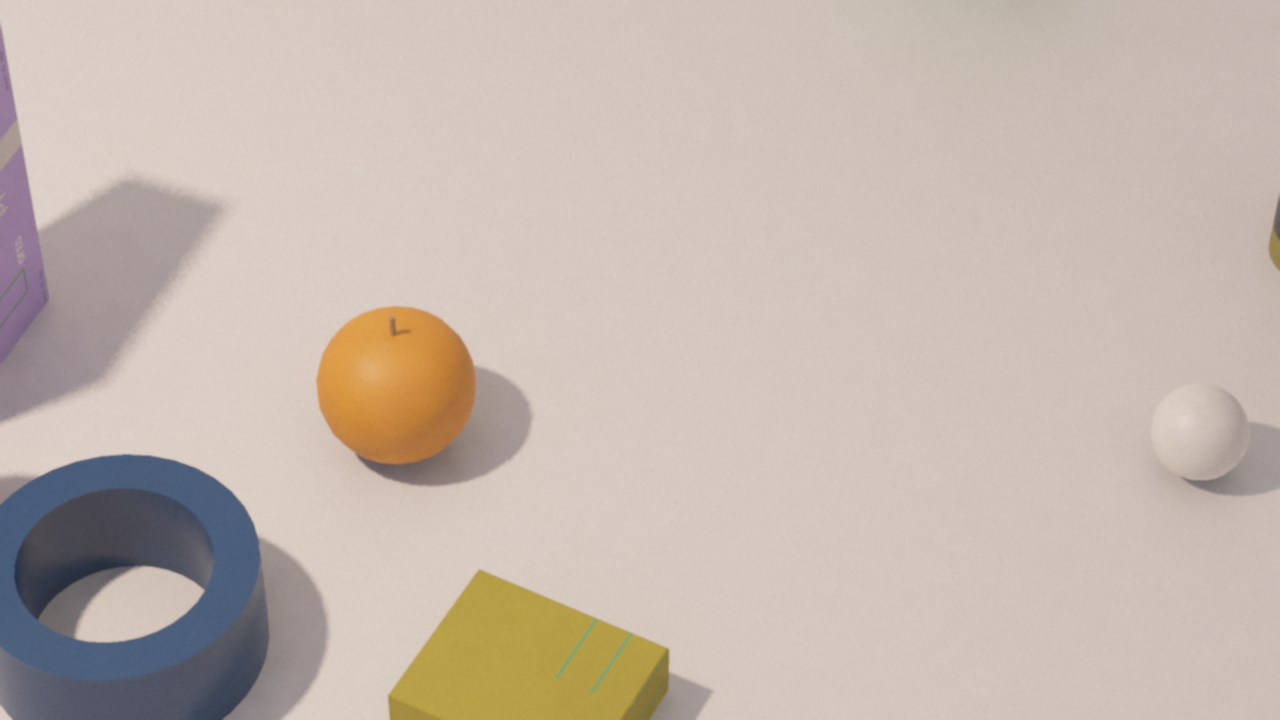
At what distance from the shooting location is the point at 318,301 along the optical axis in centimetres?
141.1

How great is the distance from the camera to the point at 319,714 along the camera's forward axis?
126.1 centimetres

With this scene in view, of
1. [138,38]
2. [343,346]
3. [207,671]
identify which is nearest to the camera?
[207,671]

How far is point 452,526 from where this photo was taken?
1.325m

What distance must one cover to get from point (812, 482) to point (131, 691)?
298 mm

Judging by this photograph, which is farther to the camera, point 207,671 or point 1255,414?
point 1255,414

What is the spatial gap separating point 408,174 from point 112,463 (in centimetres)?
24.3

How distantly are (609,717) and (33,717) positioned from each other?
0.721 ft

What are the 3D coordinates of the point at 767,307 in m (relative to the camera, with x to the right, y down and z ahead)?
(0.055, -0.023, 1.411)

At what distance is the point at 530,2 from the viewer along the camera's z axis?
154.6cm

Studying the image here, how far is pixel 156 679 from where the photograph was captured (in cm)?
121.7

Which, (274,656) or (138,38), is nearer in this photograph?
(274,656)

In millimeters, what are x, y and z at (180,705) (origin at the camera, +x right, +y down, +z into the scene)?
(-174, 131, 1235)

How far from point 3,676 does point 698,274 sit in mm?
362

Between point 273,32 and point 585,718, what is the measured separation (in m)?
0.444

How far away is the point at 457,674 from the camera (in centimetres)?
124.0

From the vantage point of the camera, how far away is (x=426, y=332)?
4.326ft

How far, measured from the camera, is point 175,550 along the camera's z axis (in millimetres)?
1296

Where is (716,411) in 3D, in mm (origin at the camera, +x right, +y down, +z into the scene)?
(32, 22, 1370)

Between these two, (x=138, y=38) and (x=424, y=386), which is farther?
(x=138, y=38)

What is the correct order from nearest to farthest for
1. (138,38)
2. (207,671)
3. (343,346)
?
(207,671)
(343,346)
(138,38)

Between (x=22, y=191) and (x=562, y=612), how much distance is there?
297 millimetres

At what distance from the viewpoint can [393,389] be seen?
130.5 centimetres
